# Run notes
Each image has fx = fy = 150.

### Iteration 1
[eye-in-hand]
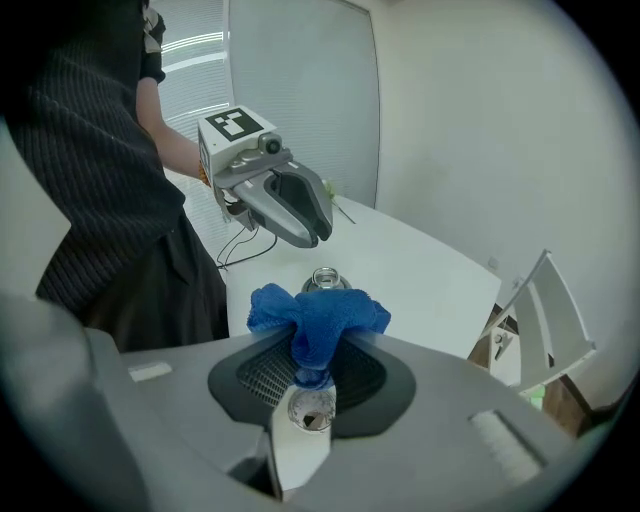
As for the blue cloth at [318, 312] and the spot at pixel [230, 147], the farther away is the spot at pixel [230, 147].
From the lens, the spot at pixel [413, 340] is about 20.5 cm away.
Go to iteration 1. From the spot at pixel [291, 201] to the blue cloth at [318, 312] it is 15.3 cm.

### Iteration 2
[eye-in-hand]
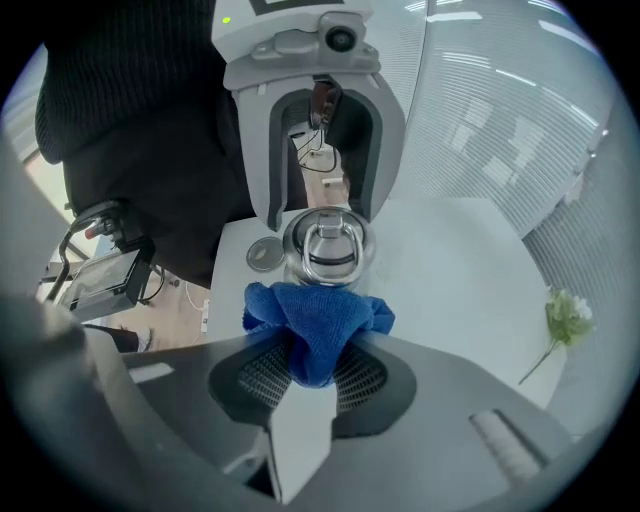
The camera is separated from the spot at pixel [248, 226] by 25.9 cm.
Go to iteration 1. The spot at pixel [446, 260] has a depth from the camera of 33.4 cm.
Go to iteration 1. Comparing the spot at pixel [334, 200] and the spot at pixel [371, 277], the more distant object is the spot at pixel [334, 200].

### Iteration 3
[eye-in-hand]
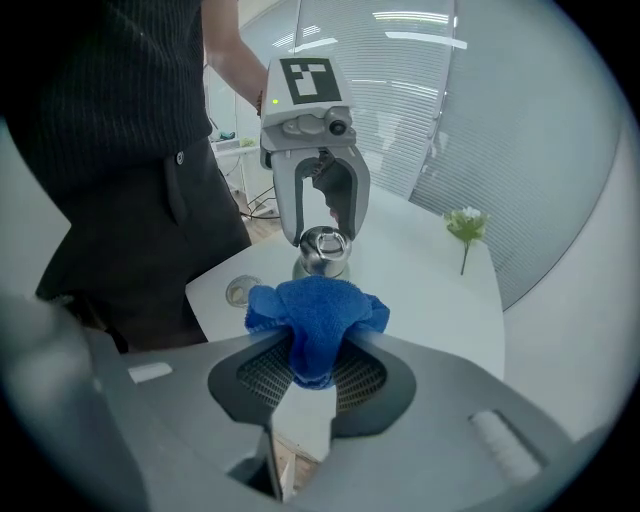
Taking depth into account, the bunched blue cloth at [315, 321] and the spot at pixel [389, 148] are 99.9 cm apart.

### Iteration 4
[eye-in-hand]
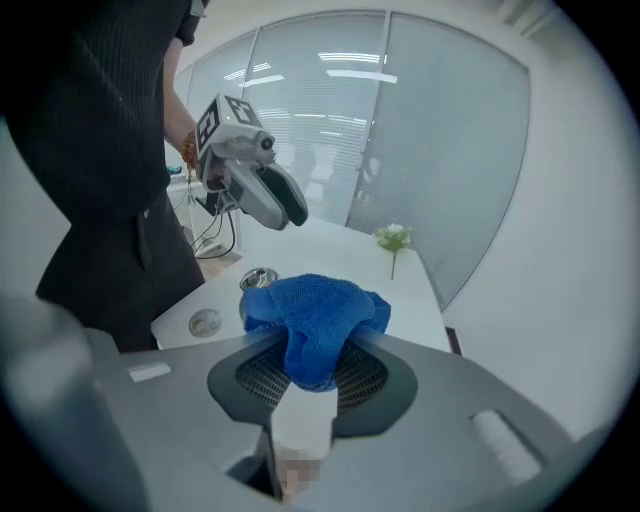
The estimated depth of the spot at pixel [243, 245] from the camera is 138.2 cm.
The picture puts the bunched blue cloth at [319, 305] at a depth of 8.4 cm.
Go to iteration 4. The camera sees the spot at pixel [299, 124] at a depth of 82.4 cm.
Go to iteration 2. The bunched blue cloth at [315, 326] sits 7.9 cm from the camera.
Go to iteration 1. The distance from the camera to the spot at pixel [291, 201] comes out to 19.2 cm.
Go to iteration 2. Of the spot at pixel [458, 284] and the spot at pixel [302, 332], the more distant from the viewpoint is the spot at pixel [458, 284].
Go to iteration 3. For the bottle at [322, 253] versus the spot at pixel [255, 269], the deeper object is the spot at pixel [255, 269].
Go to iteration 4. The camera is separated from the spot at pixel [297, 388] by 17.8 cm.
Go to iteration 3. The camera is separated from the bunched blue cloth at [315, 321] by 7.8 cm.
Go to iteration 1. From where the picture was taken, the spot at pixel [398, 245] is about 40.2 cm away.
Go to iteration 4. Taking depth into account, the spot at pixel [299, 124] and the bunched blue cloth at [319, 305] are 117.3 cm apart.
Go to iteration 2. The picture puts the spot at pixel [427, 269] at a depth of 21.2 cm.
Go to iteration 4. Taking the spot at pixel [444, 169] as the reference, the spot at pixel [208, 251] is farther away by 72.2 cm.
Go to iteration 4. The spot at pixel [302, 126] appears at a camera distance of 82.6 cm.
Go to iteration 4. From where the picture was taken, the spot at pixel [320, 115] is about 75.8 cm away.
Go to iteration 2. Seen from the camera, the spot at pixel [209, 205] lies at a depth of 20.8 cm.
